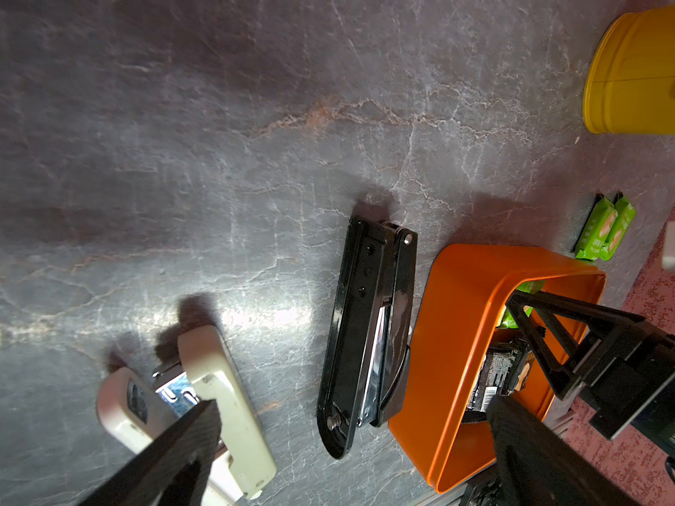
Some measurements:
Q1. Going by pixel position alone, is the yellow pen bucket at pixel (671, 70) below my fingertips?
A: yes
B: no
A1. B

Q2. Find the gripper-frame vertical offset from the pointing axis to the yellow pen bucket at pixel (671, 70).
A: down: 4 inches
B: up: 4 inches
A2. B

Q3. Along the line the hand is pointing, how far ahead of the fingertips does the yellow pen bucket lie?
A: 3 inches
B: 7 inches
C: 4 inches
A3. B

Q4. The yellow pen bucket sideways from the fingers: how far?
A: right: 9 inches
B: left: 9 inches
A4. A

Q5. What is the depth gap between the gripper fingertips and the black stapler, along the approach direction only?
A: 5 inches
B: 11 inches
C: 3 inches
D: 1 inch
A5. C

